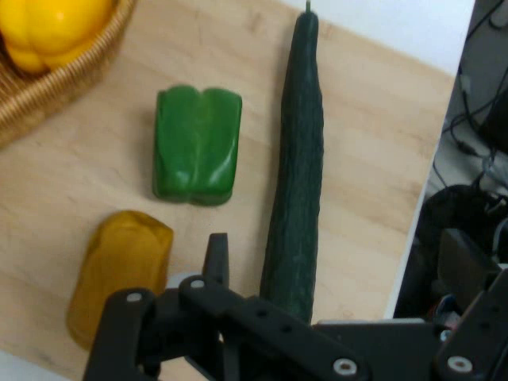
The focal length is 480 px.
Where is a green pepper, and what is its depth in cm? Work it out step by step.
Location: (196, 123)
Edges: (190, 202), (200, 92)
Span in pixels = √((200 − 190)² + (202 − 92)²) = 110 px
Physical span ≈ 7.6 cm
Depth = focal length × physical span ÷ span in pixels = 480 × 7.6 ÷ 110 = 33.2 cm
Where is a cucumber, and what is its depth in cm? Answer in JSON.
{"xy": [288, 281], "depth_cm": 31.6}
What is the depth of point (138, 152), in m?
0.369
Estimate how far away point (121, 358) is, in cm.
10.4
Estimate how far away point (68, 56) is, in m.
0.337
